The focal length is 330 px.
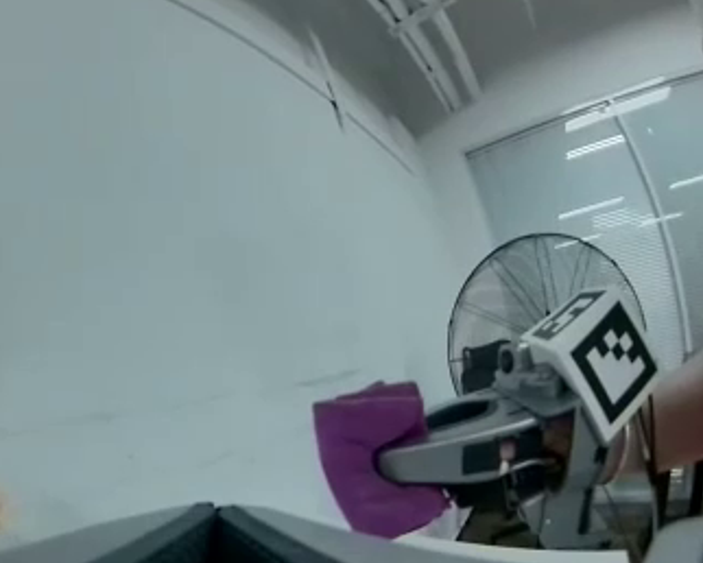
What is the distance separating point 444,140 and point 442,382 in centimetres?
183.8

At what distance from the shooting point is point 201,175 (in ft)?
2.028

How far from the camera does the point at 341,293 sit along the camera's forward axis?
3.154 feet

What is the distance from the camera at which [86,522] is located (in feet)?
0.824

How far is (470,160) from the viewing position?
2.552 meters

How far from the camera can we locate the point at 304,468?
0.647m

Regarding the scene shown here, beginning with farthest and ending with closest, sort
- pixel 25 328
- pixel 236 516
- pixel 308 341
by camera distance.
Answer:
1. pixel 308 341
2. pixel 25 328
3. pixel 236 516

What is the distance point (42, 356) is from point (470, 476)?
0.460 metres

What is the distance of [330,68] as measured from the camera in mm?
1621

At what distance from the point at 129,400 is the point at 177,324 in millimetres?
150

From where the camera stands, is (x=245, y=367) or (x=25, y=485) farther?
(x=245, y=367)

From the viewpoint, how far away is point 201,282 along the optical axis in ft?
1.773

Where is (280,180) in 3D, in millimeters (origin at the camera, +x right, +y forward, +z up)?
(-173, 860, 271)

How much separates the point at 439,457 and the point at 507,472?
47 millimetres

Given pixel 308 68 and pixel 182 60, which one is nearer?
pixel 182 60

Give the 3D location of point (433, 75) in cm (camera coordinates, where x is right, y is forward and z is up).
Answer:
(61.0, 219.7, 135.8)

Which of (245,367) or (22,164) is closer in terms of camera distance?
(22,164)

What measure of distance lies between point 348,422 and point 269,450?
18.16 inches

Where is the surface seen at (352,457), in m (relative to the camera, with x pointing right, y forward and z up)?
(0.006, 0.200, -0.112)

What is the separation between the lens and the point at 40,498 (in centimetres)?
21.4

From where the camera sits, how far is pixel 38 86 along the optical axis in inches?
13.89

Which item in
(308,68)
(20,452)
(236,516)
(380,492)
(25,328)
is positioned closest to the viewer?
(236,516)

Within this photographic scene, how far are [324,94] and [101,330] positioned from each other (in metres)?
1.334
